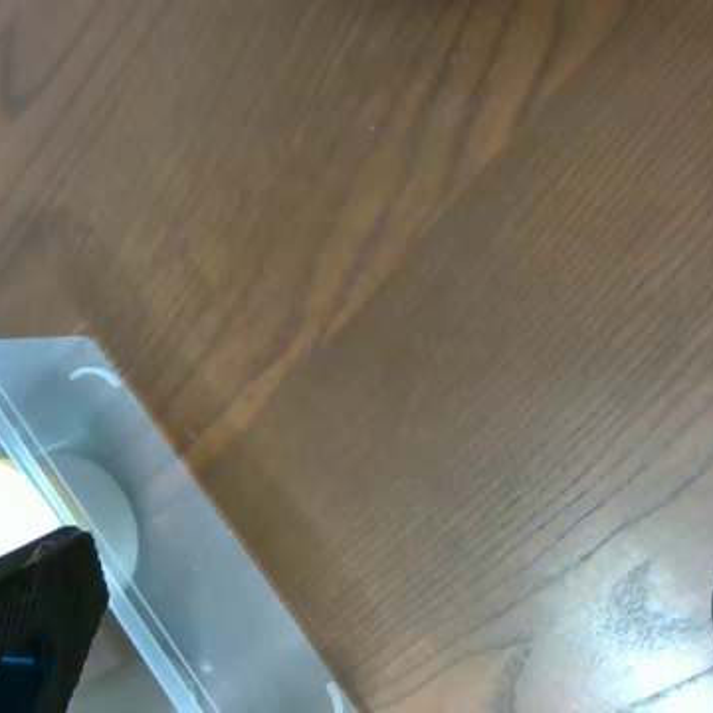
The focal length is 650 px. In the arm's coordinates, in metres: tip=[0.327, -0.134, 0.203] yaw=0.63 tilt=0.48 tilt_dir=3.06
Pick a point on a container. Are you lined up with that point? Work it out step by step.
Container: at (222, 622)
Spot straight below the gripper: (572, 378)
Gap right in the picture: about -0.198 m
Gap up in the picture: about -0.163 m
Picture right, in the arm's axes = (cos(yaw), sin(yaw)) = (cos(0.63), sin(0.63)) = (0.808, 0.589)
Picture up, in the arm's axes = (-sin(yaw), cos(yaw)) = (-0.589, 0.808)
Move = gap right * picture right + gap up * picture up = -0.198 * (0.808, 0.589) + (-0.163) * (-0.589, 0.808) = (-0.064, -0.248) m
Target = tip + move = (0.327, -0.134) + (-0.064, -0.248) = (0.263, -0.382) m
Length of the move = sqrt((-0.064)^2 + (-0.248)^2) = 0.256 m
Lined up (within 0.02 m)? 0.256 >= 0.02, so no
